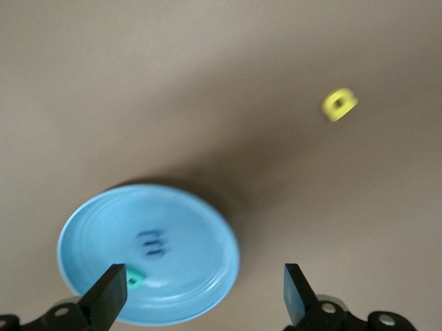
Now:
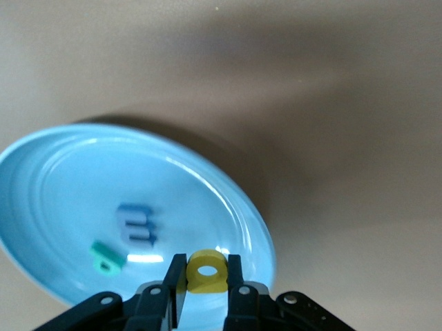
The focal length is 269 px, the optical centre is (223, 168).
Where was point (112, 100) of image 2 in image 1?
[125, 173]
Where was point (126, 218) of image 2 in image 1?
[144, 241]
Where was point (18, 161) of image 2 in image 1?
[76, 219]
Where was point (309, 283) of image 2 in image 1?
[266, 255]
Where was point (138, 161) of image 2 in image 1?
[146, 203]
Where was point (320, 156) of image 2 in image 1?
[244, 177]
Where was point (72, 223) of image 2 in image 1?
[108, 255]
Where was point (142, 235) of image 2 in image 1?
[155, 250]
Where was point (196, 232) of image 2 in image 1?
[188, 239]
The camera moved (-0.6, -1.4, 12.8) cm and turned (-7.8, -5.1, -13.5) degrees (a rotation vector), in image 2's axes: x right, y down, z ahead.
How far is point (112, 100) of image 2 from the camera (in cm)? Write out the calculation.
Same point in image 1: (125, 173)
Lens distortion: small
Corrected for the turn = (125, 173) rotated by (7.8, 5.1, 13.5) degrees = (156, 117)
Shift in x = 156 − 112 = 44 px
Pixels from centre = 156 − 223 = -67 px
Depth = (focal length × move right − pixels from centre × move ahead) / shift = (269 × (-0.6) − (-67) × 12.8) / 44 = (-161.4 − (-857.6)) / 44 = 696.2 / 44 = 15.8 cm
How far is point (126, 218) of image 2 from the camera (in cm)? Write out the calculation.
Same point in image 1: (144, 241)
Lens distortion: small
Corrected for the turn = (144, 241) rotated by (7.8, 5.1, 13.5) degrees = (161, 185)
Shift in x = 161 − 126 = 35 px
Pixels from centre = 161 − 223 = -62 px
Depth = (focal length × move right − pixels from centre × move ahead) / shift = (269 × (-0.6) − (-62) × 12.8) / 35 = (-161.4 − (-793.6)) / 35 = 632.2 / 35 = 18.1 cm
